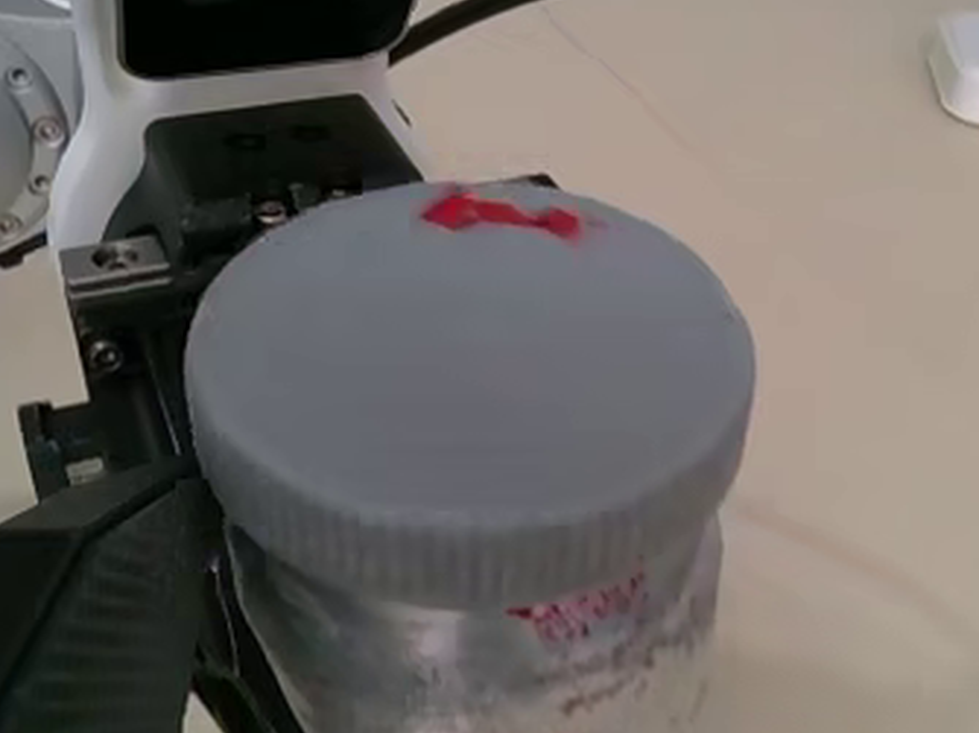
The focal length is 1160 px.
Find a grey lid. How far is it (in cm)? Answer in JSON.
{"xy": [480, 413], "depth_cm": 9.4}
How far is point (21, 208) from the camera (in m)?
0.245
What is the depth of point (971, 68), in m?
0.567
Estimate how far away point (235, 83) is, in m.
0.177
